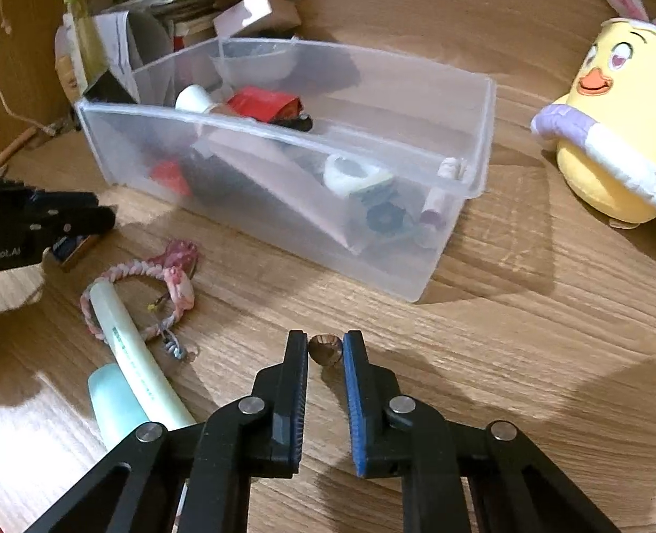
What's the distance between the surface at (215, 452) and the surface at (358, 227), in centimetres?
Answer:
10.3
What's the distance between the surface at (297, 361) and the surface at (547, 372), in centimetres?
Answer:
12.5
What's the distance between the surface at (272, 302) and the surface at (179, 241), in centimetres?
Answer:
7.1
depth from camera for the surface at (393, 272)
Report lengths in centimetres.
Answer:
14.8
